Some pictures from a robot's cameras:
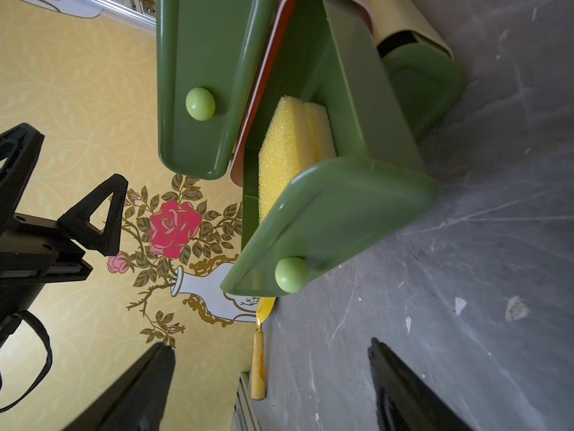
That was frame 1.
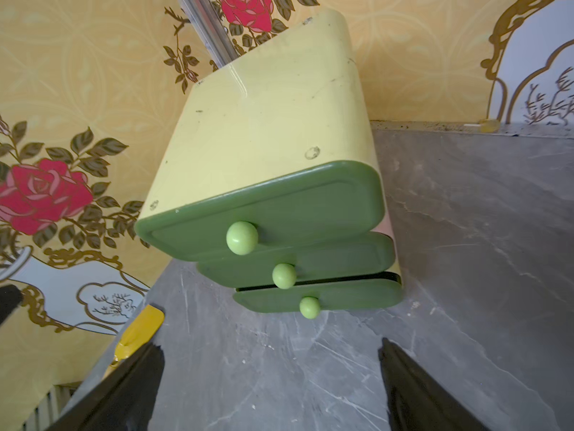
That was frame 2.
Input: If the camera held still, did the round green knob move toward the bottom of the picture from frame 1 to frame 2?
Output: Yes
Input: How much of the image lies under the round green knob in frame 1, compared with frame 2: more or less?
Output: More
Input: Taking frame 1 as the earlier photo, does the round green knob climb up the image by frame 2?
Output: No
